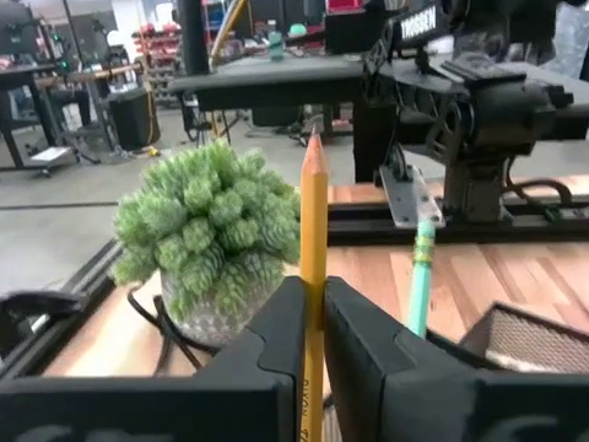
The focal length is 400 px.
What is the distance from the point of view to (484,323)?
0.24m

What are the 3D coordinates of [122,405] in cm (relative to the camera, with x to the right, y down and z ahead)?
(-1.5, 1.7, 3.4)

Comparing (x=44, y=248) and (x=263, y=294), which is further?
(x=44, y=248)

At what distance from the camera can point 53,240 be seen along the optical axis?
8.013 ft

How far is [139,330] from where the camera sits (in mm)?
322

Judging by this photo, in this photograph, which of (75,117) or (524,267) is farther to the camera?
(75,117)

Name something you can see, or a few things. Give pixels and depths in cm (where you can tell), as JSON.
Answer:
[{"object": "yellow pencil", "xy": [311, 233], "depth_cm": 10.2}, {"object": "teal pen", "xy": [420, 270]}, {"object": "organizer", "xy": [566, 344], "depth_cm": 22.7}]

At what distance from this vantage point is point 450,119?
37.7cm

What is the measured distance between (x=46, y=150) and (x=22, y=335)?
4.25 meters

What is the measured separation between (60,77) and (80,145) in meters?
0.71

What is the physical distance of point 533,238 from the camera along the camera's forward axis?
40.4cm

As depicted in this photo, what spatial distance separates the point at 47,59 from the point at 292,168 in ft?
8.16

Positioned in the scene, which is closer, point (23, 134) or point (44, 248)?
point (44, 248)

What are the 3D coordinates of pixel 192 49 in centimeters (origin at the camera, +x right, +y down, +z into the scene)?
(-19.7, -32.9, 75.4)

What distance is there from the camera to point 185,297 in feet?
0.80

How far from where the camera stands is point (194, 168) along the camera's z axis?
271 mm

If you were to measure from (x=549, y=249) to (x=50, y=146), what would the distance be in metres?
4.54

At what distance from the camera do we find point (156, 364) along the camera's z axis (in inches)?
11.36
